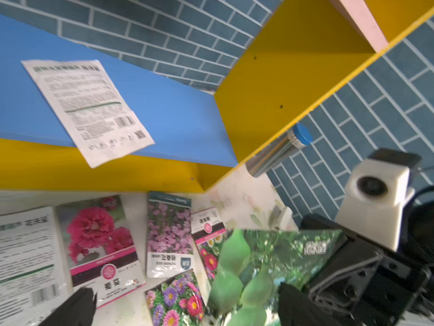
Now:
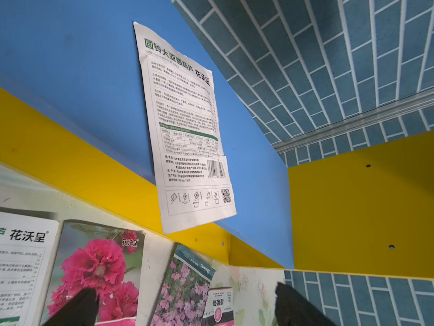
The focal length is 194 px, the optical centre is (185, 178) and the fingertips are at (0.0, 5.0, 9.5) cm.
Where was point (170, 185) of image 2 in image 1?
[86, 142]
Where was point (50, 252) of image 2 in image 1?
[55, 225]
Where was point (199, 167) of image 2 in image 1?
[108, 125]
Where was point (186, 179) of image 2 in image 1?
[99, 135]
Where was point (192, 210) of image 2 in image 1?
[110, 150]
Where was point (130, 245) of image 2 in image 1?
[110, 205]
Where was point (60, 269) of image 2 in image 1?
[66, 233]
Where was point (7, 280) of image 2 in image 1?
[36, 247]
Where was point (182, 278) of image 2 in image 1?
[162, 212]
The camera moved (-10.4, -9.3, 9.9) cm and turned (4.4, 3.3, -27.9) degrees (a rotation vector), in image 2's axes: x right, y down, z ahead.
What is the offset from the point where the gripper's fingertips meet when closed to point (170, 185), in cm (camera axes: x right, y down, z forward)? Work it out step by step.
Same point in image 1: (86, 142)
Lens distortion: small
Without the rotation = (86, 142) rotated by (-4.4, -3.3, 27.9) degrees = (100, 111)
Disparity in y = 111 - 185 = -74 px
Pixels from centre = 111 - 178 = -67 px
Depth = (focal length * move down - pixels from centre * move ahead) / disparity = (194 * (-9.3) - (-67) * 9.9) / (-74) = (-1804.2 - (-663.3)) / (-74) = -1140.9 / (-74) = 15.4 cm
Right of the camera = (x - centre x) * depth / focal length = (170 - 185) * 15.4 / 194 = -1.2 cm
Down from the camera = (y - centre y) * depth / focal length = (185 - 178) * 15.4 / 194 = 0.6 cm
Offset = (right, down, depth) - fingertips = (-1.2, 0.6, 15.4) - (0.0, 5.0, 9.5) = (-1.2, -4.4, 5.9) cm
Between the fingers? no
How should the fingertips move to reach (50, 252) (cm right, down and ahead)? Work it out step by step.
Same point in image 1: (55, 225)
Lens distortion: small
Without the rotation = (55, 225) rotated by (-4.4, -3.3, 27.9) degrees = (26, 170)
Disparity in y = 170 - 252 = -82 px
Pixels from centre = 170 - 178 = -8 px
Depth = (focal length * move down - pixels from centre * move ahead) / disparity = (194 * (-9.3) - (-8) * 9.9) / (-82) = (-1804.2 - (-79.2)) / (-82) = -1725 / (-82) = 21.0 cm
Right of the camera ≈ -14.6 cm
Down from the camera ≈ 7.4 cm
Offset = (right, down, depth) - fingertips = (-14.6, 7.4, 21.0) - (0.0, 5.0, 9.5) = (-14.6, 2.4, 11.5) cm
Between the fingers? no
